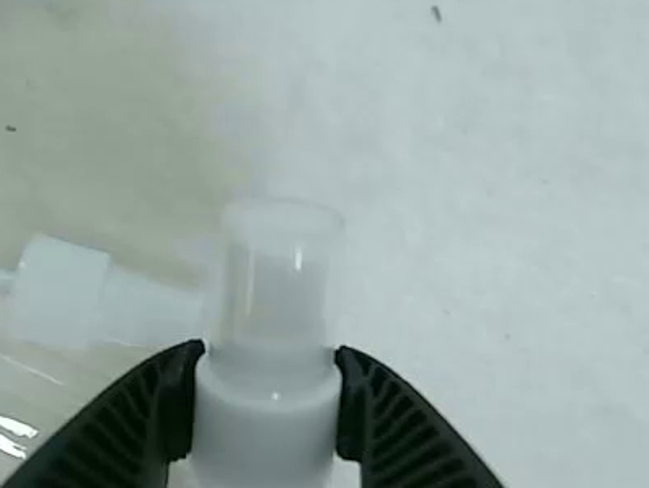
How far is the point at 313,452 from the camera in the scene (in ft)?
0.410

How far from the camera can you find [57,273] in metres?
0.158

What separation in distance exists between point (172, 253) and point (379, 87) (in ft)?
0.183

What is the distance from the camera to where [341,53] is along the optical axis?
0.460ft

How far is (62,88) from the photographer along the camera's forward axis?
0.473 feet

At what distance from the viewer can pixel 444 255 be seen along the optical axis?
0.156 m

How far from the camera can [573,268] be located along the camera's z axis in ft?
0.514

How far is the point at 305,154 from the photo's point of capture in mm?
148

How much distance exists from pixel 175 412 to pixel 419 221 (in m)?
0.064

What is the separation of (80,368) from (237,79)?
0.258 ft

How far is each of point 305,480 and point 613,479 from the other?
91 millimetres

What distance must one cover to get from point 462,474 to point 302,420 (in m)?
0.031

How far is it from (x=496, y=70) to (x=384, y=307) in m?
0.054

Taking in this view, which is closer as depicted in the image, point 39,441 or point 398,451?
point 398,451

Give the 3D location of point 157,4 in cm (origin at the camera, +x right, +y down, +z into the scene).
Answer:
(-3.1, -4.4, 13.7)

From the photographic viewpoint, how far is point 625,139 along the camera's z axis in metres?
0.145

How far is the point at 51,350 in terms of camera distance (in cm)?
16.9

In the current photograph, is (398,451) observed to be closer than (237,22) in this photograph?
Yes

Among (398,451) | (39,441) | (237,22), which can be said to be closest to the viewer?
(398,451)

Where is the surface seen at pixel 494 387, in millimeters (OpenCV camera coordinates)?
(39, 33, 169)

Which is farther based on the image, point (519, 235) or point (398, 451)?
point (519, 235)

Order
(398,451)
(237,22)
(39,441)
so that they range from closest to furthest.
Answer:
1. (398,451)
2. (237,22)
3. (39,441)

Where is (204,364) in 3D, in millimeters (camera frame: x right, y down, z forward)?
(-21, 22, 129)
